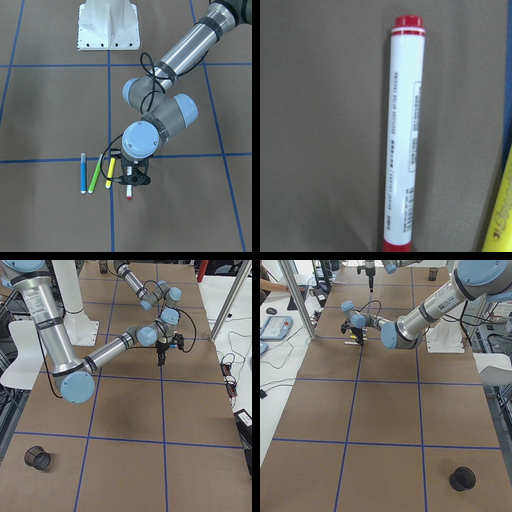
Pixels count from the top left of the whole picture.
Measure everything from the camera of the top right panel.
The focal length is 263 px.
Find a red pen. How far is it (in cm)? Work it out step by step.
Pixel: (403, 141)
Edge pixels: (387, 143), (417, 144)
Size in the image = sqrt((417 - 387)^2 + (144 - 143)^2) = 30 px
Physical size: about 1.5 cm
Depth = focal length * physical size / size in the image = 263 * 1.5 / 30 = 13.2 cm
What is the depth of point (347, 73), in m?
0.135
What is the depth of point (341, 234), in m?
0.155
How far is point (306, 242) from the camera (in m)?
0.156
